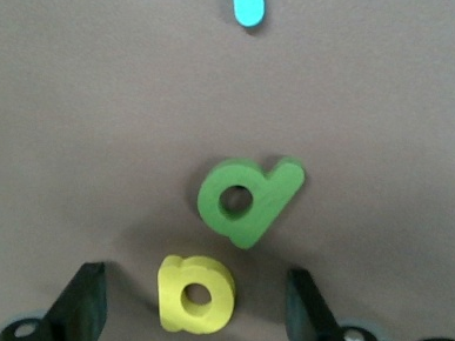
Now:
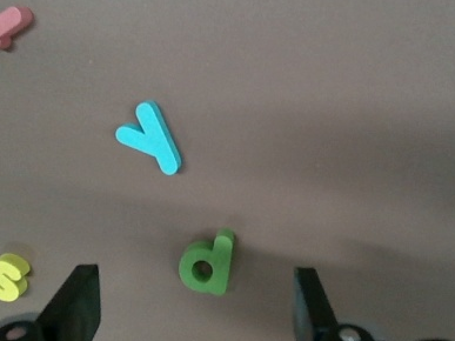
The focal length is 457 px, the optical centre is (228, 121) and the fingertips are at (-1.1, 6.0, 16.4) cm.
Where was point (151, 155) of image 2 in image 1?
out of view
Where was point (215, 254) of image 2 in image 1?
[269, 187]
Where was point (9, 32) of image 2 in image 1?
out of view
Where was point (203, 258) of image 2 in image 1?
[247, 185]
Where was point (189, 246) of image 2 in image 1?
[233, 159]
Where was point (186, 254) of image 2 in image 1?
[222, 169]
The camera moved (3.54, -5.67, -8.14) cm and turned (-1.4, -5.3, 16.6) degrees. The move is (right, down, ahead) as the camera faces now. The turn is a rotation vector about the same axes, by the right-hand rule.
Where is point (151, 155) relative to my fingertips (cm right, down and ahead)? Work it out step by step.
Match in image 1: out of view, so can't triangulate
Depth by eye ≈ 21.8 cm
Right of the camera = (x − centre x) × depth ÷ focal length = (151 − 228) × 21.8 ÷ 457 = -3.7 cm
Down from the camera = (y − centre y) × depth ÷ focal length = (155 − 121) × 21.8 ÷ 457 = 1.6 cm
From the fingertips = (right, down, depth) − fingertips = (-3.7, 1.6, 21.8) − (-1.1, 6.0, 16.4) = (-2.6, -4.4, 5.4) cm
Would the fingertips close on that exact spot? no
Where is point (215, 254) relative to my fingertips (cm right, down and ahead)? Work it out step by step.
Match in image 1: (269, 187)
Lens distortion: small
Without the rotation = (269, 187) rotated by (1.4, 5.3, -16.6) degrees = (327, 156)
Parallax in x = 327 − 215 = 112 px
Pixels from centre = 327 − 228 = 99 px
Depth = (focal length × move right − pixels from centre × move ahead) ÷ parallax = (457 × 3.54 − 99 × (-8.14)) ÷ 112 = (1617.78 − (-805.86)) ÷ 112 = 2423.64 ÷ 112 = 21.6 cm
Right of the camera = (x − centre x) × depth ÷ focal length = (215 − 228) × 21.6 ÷ 457 = -0.6 cm
Down from the camera = (y − centre y) × depth ÷ focal length = (254 − 121) × 21.6 ÷ 457 = 6.3 cm
From the fingertips = (right, down, depth) − fingertips = (-0.6, 6.3, 21.6) − (-1.1, 6.0, 16.4) = (0.5, 0.3, 5.2) cm
Would the fingertips close on that exact spot? no
